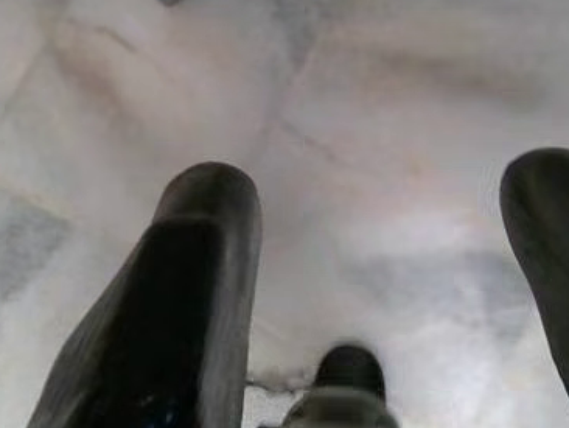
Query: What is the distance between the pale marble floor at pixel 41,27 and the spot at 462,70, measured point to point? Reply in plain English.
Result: I'd say 479 mm.
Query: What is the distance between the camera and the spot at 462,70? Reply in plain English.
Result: 638 mm from the camera.
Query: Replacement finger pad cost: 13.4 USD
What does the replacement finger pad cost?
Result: 13.4 USD
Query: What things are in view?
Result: Dark gripper fingers, a small dark rounded object, a pale marble floor
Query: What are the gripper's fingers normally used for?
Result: They are used for grasping and holding objects.
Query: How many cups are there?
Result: There are no cups in view.
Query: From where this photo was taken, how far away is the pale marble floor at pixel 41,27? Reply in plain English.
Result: The pale marble floor at pixel 41,27 sits about 719 mm away.
